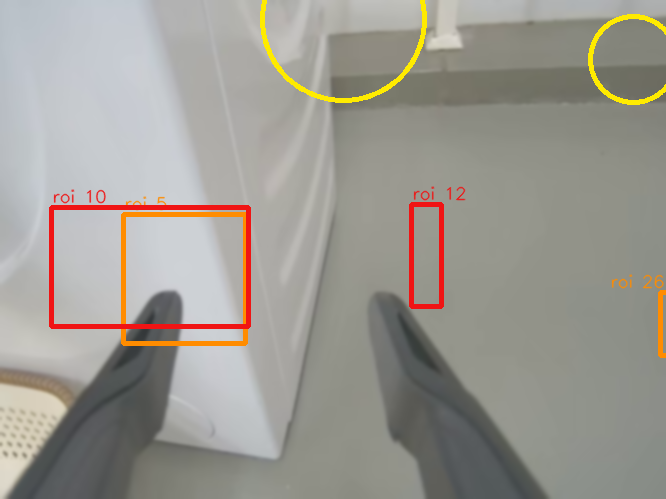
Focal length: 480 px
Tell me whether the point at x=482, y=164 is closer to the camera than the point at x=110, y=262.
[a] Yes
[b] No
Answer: [b] No
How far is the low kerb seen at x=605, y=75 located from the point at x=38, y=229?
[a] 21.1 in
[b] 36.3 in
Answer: [b] 36.3 in
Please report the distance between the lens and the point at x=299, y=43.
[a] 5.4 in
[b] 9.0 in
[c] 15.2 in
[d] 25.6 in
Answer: [c] 15.2 in
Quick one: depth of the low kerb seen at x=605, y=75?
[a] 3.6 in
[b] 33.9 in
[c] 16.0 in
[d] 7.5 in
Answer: [b] 33.9 in
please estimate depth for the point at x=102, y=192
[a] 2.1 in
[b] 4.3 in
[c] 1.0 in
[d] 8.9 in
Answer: [d] 8.9 in
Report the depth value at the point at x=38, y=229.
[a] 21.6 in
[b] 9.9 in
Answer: [b] 9.9 in
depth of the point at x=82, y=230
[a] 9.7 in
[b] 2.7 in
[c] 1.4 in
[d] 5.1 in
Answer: [a] 9.7 in
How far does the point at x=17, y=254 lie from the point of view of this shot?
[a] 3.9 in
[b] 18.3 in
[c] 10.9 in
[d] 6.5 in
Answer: [c] 10.9 in
